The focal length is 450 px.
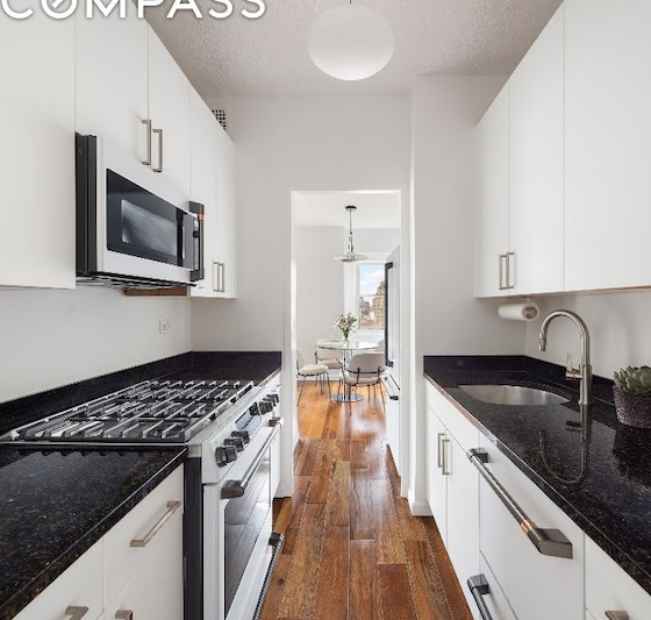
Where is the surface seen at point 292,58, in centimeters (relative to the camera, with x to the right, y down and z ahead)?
(-18, -137, 244)

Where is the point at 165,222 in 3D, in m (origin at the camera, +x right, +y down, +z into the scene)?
(-0.60, -0.33, 1.71)

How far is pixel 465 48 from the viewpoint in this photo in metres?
2.34

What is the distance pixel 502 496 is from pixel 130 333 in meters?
1.78

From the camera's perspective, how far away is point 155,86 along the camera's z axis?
174 centimetres

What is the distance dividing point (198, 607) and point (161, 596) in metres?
0.22

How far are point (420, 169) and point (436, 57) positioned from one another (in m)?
0.59

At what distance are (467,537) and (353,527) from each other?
95 cm

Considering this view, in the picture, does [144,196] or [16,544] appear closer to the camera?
[16,544]

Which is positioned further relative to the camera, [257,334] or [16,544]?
[257,334]

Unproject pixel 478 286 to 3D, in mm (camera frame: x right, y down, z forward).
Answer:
(876, -133, 2546)

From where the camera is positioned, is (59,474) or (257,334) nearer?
(59,474)

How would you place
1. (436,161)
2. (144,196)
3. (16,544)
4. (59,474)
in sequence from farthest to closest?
(436,161), (144,196), (59,474), (16,544)

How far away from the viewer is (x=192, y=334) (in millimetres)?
2975

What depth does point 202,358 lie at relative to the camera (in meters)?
2.95

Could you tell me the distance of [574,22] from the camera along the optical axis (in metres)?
1.37

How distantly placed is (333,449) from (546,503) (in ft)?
9.66

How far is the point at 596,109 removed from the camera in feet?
4.12

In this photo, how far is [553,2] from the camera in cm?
197

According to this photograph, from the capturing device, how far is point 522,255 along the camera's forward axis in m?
1.86

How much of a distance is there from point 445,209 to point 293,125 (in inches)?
44.2

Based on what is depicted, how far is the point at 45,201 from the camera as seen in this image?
1.12 meters

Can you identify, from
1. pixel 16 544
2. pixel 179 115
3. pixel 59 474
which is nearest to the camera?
pixel 16 544
